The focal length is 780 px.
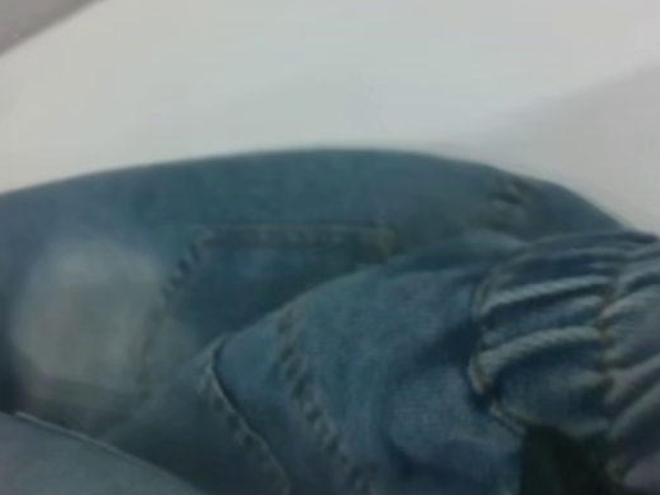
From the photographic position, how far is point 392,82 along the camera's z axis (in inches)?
11.45

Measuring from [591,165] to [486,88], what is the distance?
0.152ft

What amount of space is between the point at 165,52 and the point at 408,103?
0.519ft

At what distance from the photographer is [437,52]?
280mm

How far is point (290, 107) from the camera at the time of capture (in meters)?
0.323

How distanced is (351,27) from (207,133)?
0.085m

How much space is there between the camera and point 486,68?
26.6 cm

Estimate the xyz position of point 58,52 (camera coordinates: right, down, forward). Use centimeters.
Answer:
(-15.7, -11.3, 45.2)

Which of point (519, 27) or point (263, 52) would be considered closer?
point (519, 27)

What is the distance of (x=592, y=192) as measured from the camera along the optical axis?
238 millimetres

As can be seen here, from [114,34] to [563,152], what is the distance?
0.882 ft

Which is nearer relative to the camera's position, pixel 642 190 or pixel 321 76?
pixel 642 190

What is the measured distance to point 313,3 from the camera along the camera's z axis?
328mm

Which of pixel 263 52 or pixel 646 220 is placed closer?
pixel 646 220

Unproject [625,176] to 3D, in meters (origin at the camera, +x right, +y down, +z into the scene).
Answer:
(0.085, -0.020, 0.232)

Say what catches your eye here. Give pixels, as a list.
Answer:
- back pocket [267,289]
- waistband [613,328]

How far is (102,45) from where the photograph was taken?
1.395ft

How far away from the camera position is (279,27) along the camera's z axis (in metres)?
0.338
